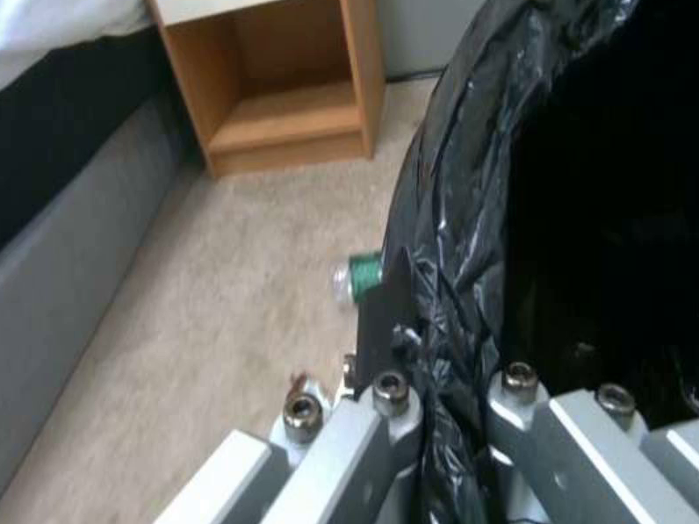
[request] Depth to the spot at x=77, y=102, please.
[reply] 29 inches
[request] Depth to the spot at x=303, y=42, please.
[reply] 45 inches
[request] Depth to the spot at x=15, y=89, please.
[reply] 24 inches
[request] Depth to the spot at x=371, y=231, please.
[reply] 31 inches
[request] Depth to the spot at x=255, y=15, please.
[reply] 44 inches
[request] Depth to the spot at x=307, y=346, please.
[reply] 25 inches
